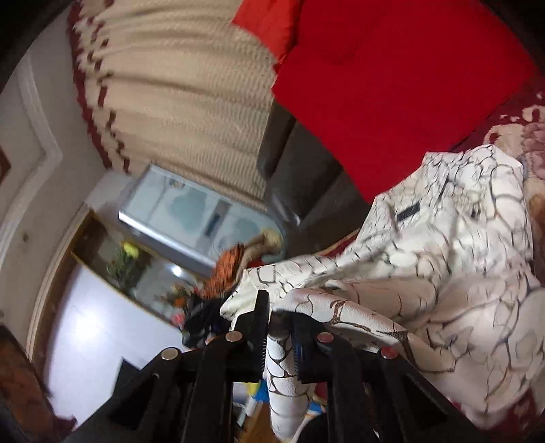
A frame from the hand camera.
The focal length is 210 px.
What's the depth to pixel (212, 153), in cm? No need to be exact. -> Close to 117 centimetres.
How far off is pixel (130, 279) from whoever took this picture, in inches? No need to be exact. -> It's about 55 inches away.
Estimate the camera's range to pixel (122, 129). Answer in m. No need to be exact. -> Close to 1.13 metres.
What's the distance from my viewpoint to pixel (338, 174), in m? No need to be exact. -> Pixel (338, 174) sits about 0.63 metres away.
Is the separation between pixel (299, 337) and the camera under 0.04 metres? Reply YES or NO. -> NO
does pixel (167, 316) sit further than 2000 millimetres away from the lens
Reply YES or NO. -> NO
